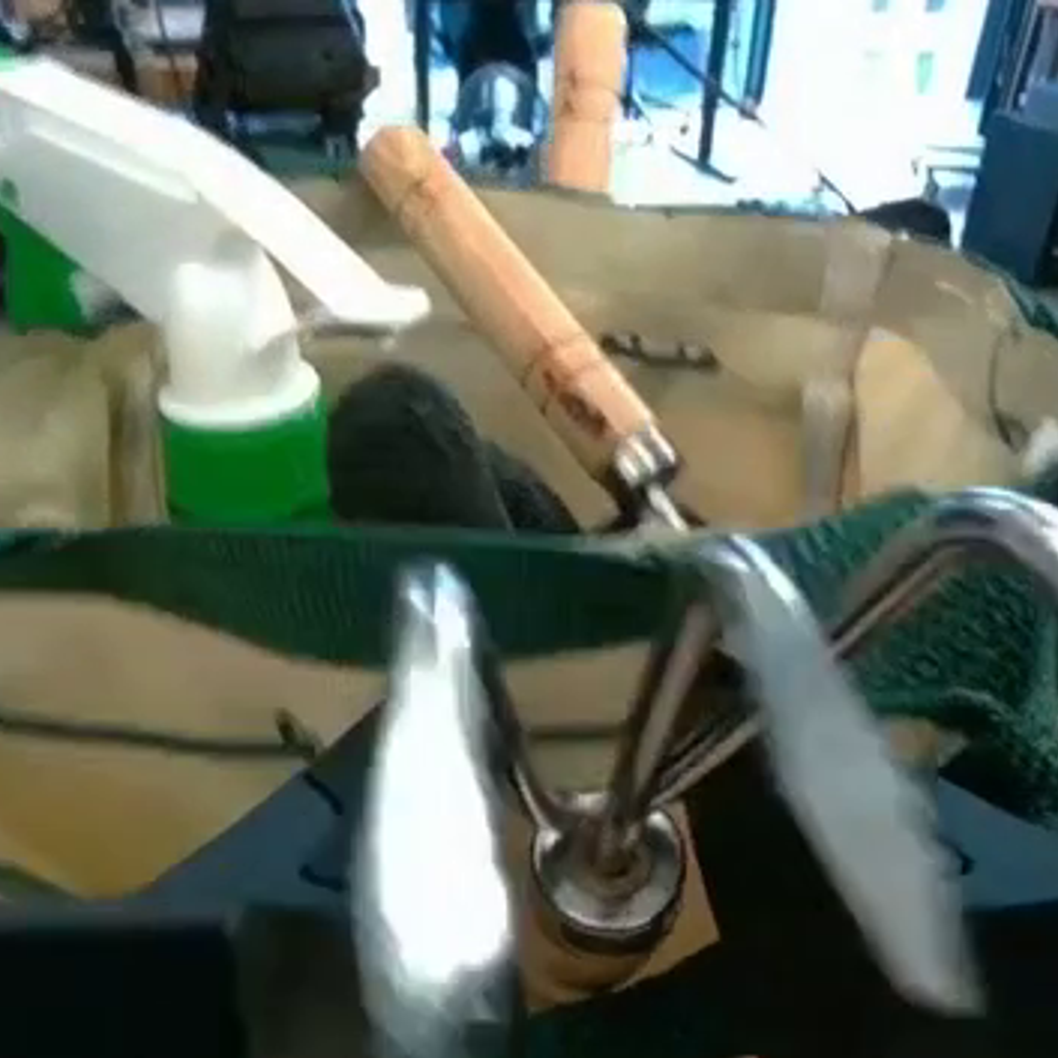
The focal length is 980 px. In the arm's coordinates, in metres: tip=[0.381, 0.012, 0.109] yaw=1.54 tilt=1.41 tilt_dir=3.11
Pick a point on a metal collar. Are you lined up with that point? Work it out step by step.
Metal collar: pixel (597, 879)
Spot straight below the gripper: below the image
Offset right in the image ≈ -0.002 m
Offset up in the image ≈ -0.025 m, ignoring height (the point only appears above the landing spot because of the viewpoint)
Image right, in the arm's axes = (cos(yaw), sin(yaw)) = (cos(1.54), sin(1.54)) = (0.031, 1.000)
Image up, in the arm's axes = (-sin(yaw), cos(yaw)) = (-1.000, 0.031)
Move = offset right × image right + offset up × image up = -0.002 × (0.031, 1.000) + (-0.025) × (-1.000, 0.031) = (0.025, -0.003) m
Goal = tip + move = (0.381, 0.012) + (0.025, -0.003) = (0.406, 0.009) m
Length of the move = √(0.025² + (-0.003)²) = 0.025 m
Lined up (within 0.02 m)? 0.025 ≥ 0.02, so no
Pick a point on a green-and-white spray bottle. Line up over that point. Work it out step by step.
Green-and-white spray bottle: pixel (193, 274)
Spot straight below the gripper: below the image
Offset right in the image ≈ -0.057 m
Offset up in the image ≈ 0.065 m
Image right, in the arm's axes = (cos(yaw), sin(yaw)) = (cos(1.54), sin(1.54)) = (0.031, 1.000)
Image up, in the arm's axes = (-sin(yaw), cos(yaw)) = (-1.000, 0.031)
Move = offset right × image right + offset up × image up = -0.057 × (0.031, 1.000) + 0.065 × (-1.000, 0.031) = (-0.067, -0.055) m
Goal = tip + move = (0.381, 0.012) + (-0.067, -0.055) = (0.314, -0.043) m
Length of the move = √((-0.067)² + (-0.055)²) = 0.087 m
Already lined up (within 0.02 m)? 0.087 ≥ 0.02, so no
